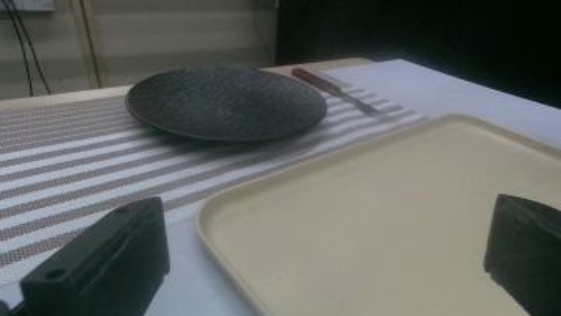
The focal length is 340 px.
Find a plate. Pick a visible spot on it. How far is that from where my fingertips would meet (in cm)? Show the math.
Where the fingertips would meet: pixel (321, 210), depth ≈ 11.4 cm
Plate: pixel (217, 104), depth ≈ 38.6 cm
Ahead = object depth - fingertip depth = 38.6 - 11.4 = 27.2 cm
Right of the fingertips ≈ -9.4 cm
Down from the fingertips ≈ -10.3 cm
Straight-line distance = √(ahead² + right² + down²) = √(27.2² + (-9.4)² + (-10.3)²) = 30.6 cm
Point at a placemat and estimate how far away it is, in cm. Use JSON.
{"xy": [64, 160], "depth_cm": 27.6}
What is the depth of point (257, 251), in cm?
21.4
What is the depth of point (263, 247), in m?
0.216
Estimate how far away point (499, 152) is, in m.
0.368
